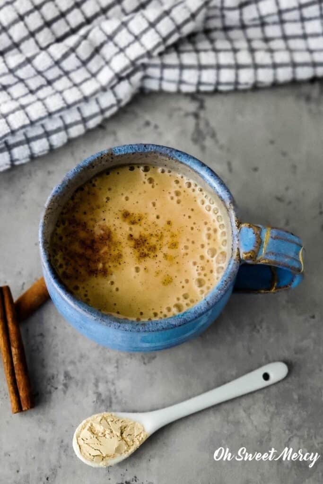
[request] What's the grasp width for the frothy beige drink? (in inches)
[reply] approximately 3.7 inches
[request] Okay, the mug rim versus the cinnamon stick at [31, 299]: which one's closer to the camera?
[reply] the mug rim
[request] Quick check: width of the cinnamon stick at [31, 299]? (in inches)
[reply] approximately 0.5 inches
